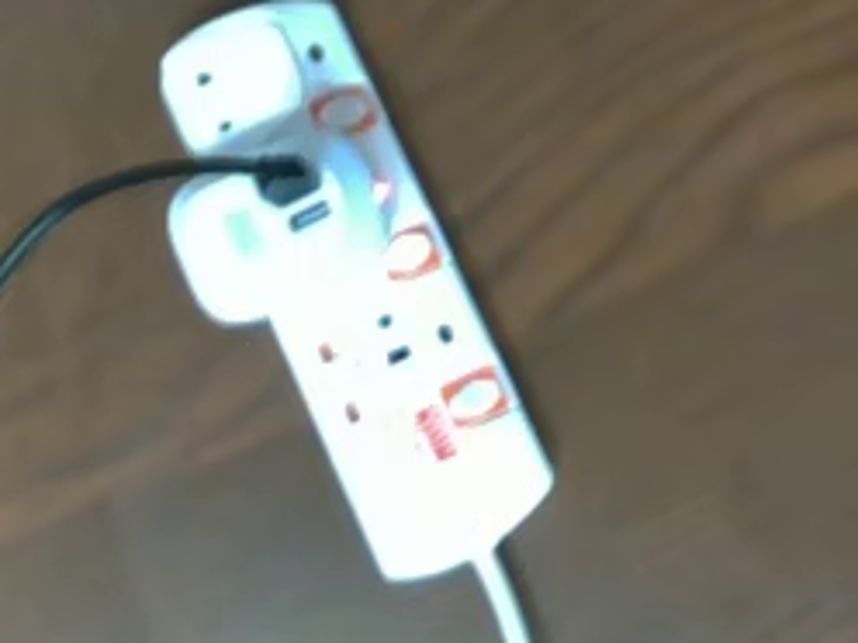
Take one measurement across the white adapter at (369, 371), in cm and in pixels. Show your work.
Real span ≈ 20.7 cm
Edge pixels: (209, 27), (458, 563)
Span in the image = √((458 − 209)² + (563 − 27)²) = 591 px
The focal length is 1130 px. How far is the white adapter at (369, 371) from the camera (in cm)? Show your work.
Distance from the camera = focal length × real span / span in the image = 1130 × 20.7 / 591 = 39.6 cm
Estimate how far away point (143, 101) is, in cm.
43.6
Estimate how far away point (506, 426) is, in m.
0.382
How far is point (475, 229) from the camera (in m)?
0.411
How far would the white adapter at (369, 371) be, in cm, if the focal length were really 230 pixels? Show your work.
Distance from the camera = focal length × real span / span in the image = 230 × 20.7 / 591 = 8.1 cm
